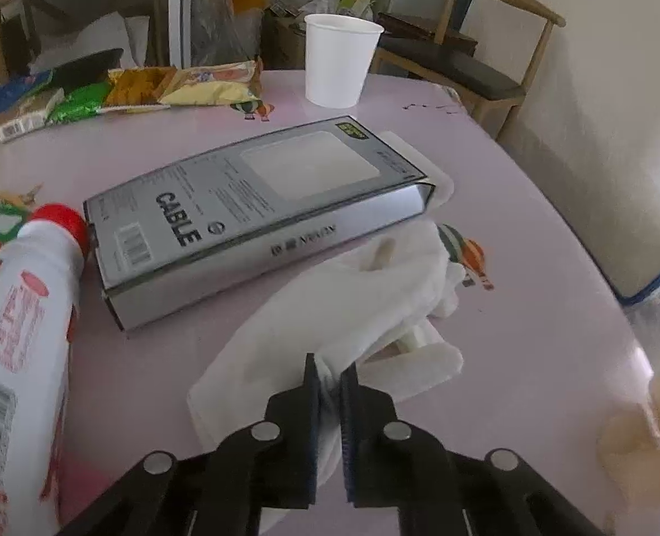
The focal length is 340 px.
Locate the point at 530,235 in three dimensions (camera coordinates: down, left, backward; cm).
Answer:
(-2.5, -14.2, -21.4)

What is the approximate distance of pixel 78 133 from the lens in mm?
224

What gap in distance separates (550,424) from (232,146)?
0.219 m

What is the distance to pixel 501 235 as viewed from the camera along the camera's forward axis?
20.7 centimetres

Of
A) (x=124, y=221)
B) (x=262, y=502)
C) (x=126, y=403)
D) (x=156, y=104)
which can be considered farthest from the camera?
(x=156, y=104)

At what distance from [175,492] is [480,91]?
86.1 cm

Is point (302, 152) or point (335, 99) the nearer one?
point (302, 152)

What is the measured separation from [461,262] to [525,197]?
0.405ft

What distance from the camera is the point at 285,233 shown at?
145 mm

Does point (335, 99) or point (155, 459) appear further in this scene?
point (335, 99)

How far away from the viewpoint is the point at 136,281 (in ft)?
0.366

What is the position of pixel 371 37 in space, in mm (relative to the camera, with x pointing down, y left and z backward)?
(-194, -35, -240)

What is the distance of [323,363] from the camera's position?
10.5 cm

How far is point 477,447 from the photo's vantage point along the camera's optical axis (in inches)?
4.62

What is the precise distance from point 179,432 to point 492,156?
1.040 ft

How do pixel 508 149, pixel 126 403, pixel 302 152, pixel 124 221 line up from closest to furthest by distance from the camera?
pixel 126 403, pixel 124 221, pixel 302 152, pixel 508 149

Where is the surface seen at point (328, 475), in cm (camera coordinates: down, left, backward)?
(7.2, 0.0, -10.4)

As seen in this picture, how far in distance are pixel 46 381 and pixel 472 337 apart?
17.2 cm

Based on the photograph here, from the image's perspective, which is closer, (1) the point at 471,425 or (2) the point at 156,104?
(1) the point at 471,425

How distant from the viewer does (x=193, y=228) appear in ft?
0.439

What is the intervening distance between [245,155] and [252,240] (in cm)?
6.4

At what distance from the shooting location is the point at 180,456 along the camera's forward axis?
0.101 meters

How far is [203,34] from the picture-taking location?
1.077m
